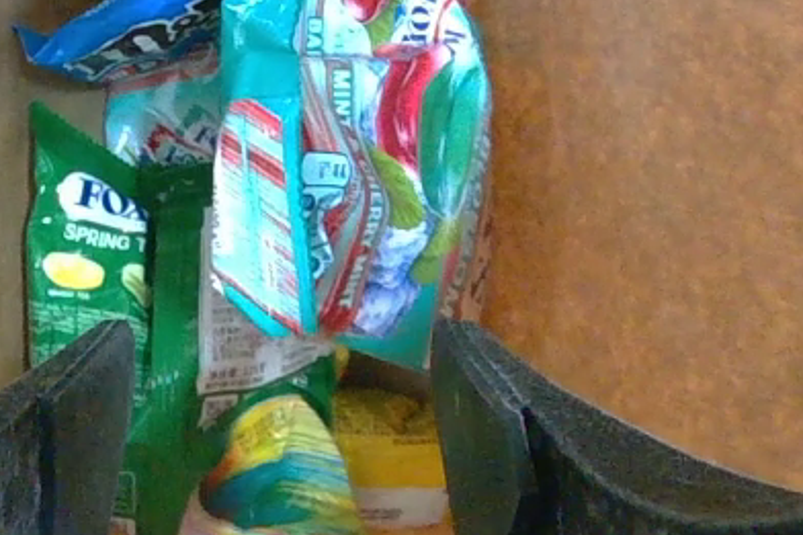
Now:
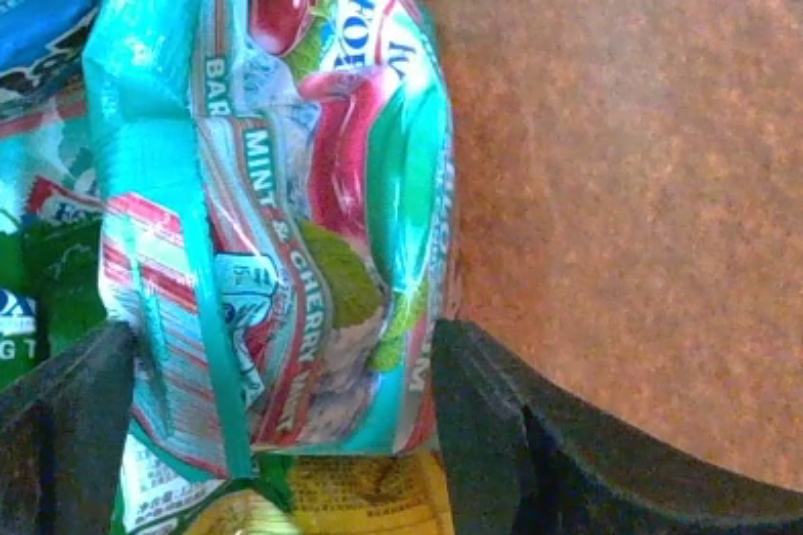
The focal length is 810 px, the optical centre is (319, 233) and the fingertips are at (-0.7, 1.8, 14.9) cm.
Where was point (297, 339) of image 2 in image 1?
[362, 225]
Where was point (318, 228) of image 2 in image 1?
[381, 152]
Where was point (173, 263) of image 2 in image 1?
[273, 152]
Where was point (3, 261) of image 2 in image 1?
[125, 183]
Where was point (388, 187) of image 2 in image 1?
[436, 135]
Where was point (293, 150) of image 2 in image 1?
[367, 91]
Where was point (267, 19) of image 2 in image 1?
out of view
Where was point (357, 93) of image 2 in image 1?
[418, 58]
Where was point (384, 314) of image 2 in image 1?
[426, 230]
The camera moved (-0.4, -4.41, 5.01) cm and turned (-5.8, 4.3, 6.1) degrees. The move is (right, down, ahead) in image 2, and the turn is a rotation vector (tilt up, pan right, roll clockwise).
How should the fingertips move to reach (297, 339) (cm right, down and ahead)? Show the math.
Same point in image 1: (362, 225)
Lens distortion: small
With the camera's turn undone = (362, 225) rotated by (5.8, -4.3, -6.1) degrees = (296, 141)
Disparity in y = 141 - 339 = -198 px
Pixels from centre = 141 - 233 = -92 px
Depth = (focal length * move down - pixels from centre * move ahead) / disparity = (810 * (-4.41) - (-92) * 5.01) / (-198) = (-3572.1 - (-460.92)) / (-198) = -3111.18 / (-198) = 15.7 cm
Right of the camera = (x - centre x) * depth / focal length = (297 - 319) * 15.7 / 810 = -0.4 cm
Down from the camera = (y - centre y) * depth / focal length = (339 - 233) * 15.7 / 810 = 2.1 cm
From the fingertips = (right, down, depth) - fingertips = (-0.4, 2.1, 15.7) - (-0.7, 1.8, 14.9) = (0.3, 0.3, 0.8) cm
Between the fingers? yes
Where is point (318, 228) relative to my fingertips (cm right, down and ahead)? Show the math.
Same point in image 1: (381, 152)
Lens distortion: small
With the camera's turn undone = (381, 152) rotated by (5.8, -4.3, -6.1) degrees = (307, 65)
Disparity in y = 65 - 228 = -163 px
Pixels from centre = 65 - 233 = -168 px
Depth = (focal length * move down - pixels from centre * move ahead) / disparity = (810 * (-4.41) - (-168) * 5.01) / (-163) = (-3572.1 - (-841.68)) / (-163) = -2730.42 / (-163) = 16.8 cm
Right of the camera = (x - centre x) * depth / focal length = (318 - 319) * 16.8 / 810 = 0.0 cm
Down from the camera = (y - centre y) * depth / focal length = (228 - 233) * 16.8 / 810 = -0.1 cm
From the fingertips = (right, down, depth) - fingertips = (0.0, -0.1, 16.8) - (-0.7, 1.8, 14.9) = (0.7, -1.9, 1.9) cm
Between the fingers? no
